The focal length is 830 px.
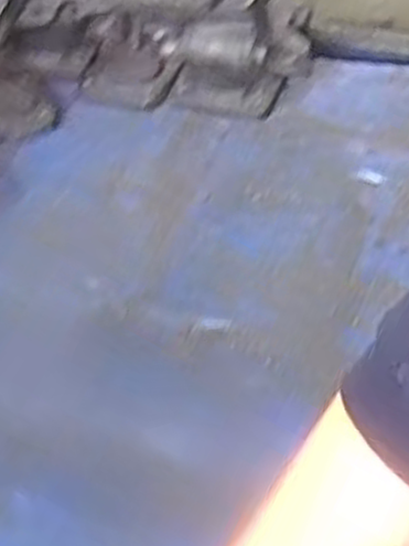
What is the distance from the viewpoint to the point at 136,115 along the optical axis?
2.773 ft

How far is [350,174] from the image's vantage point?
30.22 inches

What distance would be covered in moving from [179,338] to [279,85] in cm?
30.1

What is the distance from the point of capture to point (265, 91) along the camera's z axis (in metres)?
0.831

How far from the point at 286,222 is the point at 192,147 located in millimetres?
135

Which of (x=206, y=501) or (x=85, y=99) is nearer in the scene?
(x=206, y=501)

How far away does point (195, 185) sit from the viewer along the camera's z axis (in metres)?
0.784

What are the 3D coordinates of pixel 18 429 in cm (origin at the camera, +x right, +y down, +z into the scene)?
(-14.3, 11.9, 66.6)

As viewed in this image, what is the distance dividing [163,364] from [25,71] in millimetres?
401

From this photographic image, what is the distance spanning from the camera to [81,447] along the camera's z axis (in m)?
0.647

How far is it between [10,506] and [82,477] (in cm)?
5.4

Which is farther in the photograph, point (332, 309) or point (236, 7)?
point (236, 7)

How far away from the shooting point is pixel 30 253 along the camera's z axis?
2.511 feet

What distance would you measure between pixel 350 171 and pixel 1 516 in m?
0.415

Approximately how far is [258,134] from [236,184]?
0.069 m

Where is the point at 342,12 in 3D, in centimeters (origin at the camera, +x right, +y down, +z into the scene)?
(20.0, -37.9, 117.4)

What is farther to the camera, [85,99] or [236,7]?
[85,99]

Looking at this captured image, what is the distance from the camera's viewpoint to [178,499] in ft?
1.979

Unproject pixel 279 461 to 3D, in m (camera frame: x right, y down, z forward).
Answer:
(0.053, 0.131, 0.594)

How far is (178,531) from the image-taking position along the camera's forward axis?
59.0cm

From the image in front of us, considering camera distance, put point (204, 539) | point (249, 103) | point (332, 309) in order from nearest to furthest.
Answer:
point (204, 539), point (332, 309), point (249, 103)

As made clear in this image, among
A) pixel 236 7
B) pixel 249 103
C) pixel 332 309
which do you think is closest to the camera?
pixel 332 309

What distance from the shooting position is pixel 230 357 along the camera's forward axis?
0.663m
